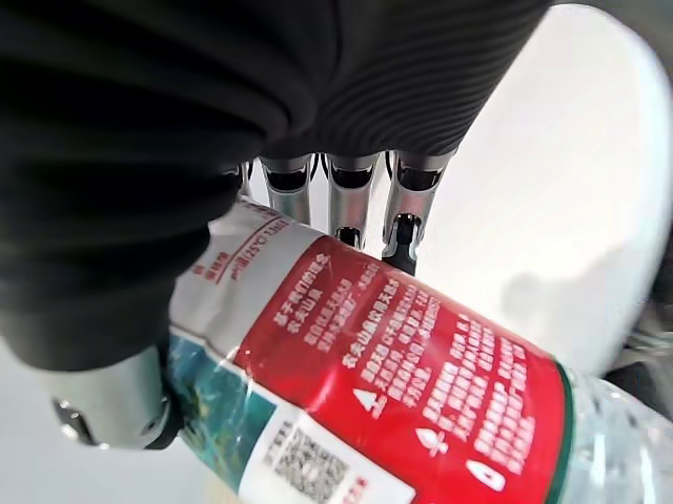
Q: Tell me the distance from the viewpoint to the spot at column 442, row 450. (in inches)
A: That's 2.6 inches.
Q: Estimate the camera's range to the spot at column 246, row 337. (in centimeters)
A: The spot at column 246, row 337 sits about 7.6 centimeters away.
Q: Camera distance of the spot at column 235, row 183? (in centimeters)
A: The camera is 5.8 centimeters from the spot at column 235, row 183.
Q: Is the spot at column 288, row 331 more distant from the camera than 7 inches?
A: No
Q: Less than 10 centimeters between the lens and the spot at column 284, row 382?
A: Yes
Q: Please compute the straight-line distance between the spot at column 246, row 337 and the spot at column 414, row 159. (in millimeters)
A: About 73 millimeters, straight-line.
